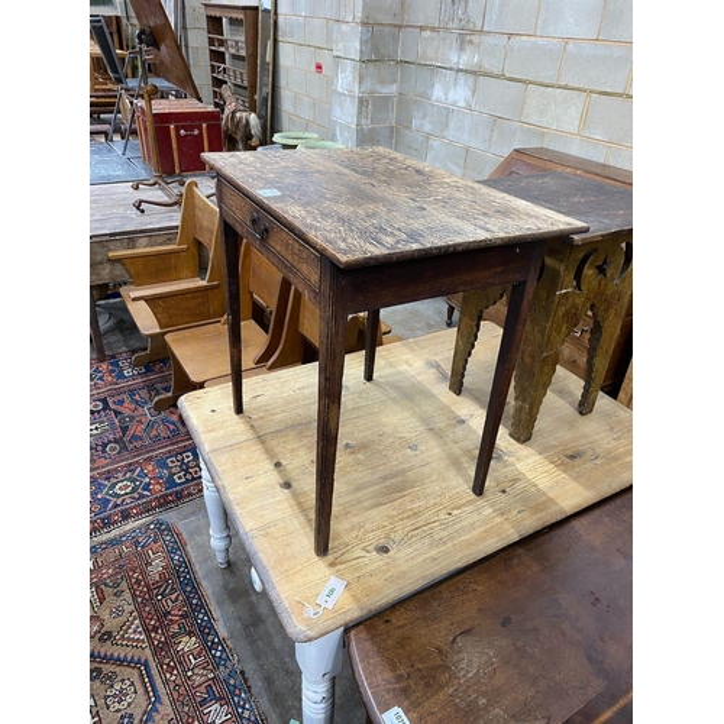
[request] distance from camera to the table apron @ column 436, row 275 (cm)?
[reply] Estimated at 153 cm.
